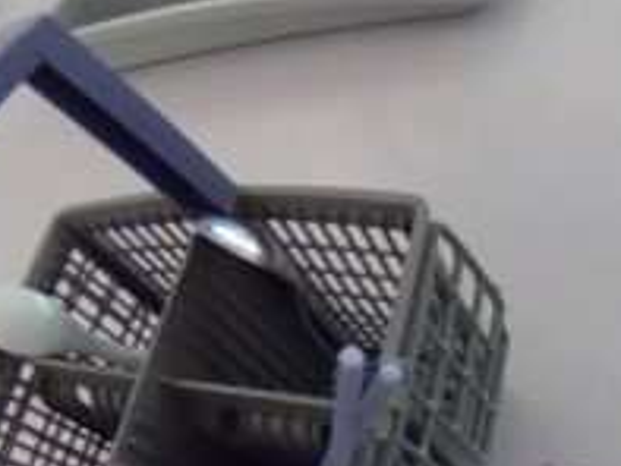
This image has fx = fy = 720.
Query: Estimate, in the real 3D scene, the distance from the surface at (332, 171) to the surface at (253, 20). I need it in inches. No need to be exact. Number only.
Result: 5
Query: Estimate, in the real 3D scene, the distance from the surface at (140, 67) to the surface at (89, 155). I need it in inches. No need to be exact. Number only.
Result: 3
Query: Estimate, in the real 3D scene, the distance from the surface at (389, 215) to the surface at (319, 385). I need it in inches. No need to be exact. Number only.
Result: 4
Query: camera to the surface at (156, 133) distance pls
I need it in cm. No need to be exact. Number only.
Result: 19
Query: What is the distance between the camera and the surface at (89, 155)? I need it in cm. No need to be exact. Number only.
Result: 49
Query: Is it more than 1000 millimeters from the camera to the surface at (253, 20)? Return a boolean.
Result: false
